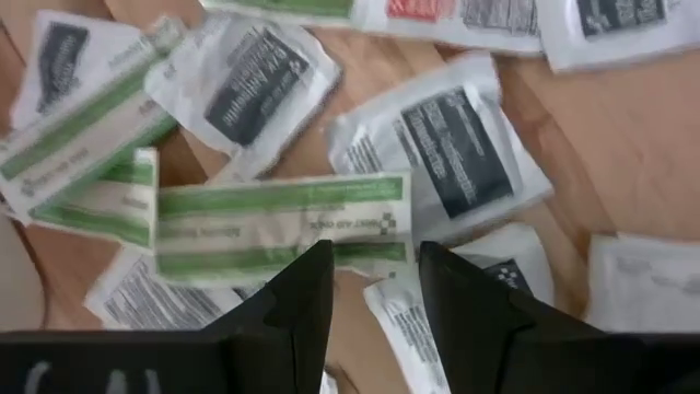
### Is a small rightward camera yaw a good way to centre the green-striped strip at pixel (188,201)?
No.

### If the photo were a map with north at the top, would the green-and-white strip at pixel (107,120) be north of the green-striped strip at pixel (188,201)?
Yes.

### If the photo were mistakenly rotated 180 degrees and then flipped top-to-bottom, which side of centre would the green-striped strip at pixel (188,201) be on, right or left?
Right.

